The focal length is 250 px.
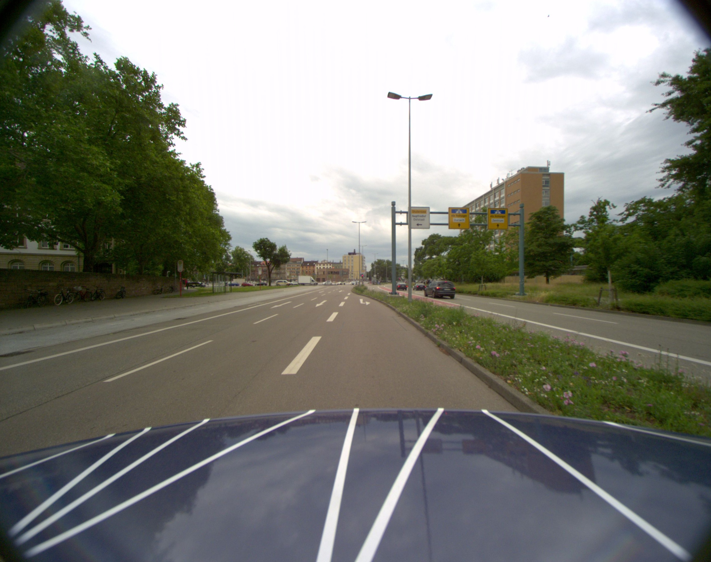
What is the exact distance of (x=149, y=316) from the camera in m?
13.6

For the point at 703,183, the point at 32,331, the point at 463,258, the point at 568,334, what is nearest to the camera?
the point at 568,334

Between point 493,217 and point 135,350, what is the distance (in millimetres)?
22768

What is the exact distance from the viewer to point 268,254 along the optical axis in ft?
179

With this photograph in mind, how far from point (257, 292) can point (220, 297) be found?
25.7 ft

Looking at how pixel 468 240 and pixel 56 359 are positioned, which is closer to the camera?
pixel 56 359

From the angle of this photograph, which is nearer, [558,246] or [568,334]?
[568,334]

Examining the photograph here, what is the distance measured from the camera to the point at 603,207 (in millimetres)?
31517

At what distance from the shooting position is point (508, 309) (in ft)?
47.8

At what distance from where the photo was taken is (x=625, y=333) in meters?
7.99

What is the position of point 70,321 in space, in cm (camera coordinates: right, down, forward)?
(-1248, 164, 1089)

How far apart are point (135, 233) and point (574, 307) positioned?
36.6 metres

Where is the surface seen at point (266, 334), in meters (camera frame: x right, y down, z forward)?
(-3.04, 1.71, 8.42)

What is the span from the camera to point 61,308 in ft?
49.0

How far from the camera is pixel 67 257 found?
39981mm

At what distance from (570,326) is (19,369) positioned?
15.7m

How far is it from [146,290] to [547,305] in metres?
37.7

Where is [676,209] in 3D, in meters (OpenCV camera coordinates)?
(30.17, -6.96, 23.55)

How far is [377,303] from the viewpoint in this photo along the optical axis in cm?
1755

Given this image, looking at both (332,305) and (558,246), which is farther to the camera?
(558,246)

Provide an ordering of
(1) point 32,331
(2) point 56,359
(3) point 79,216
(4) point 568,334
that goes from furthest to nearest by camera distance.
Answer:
(3) point 79,216 → (1) point 32,331 → (4) point 568,334 → (2) point 56,359

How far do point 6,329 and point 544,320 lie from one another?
809 inches

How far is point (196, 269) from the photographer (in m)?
46.4
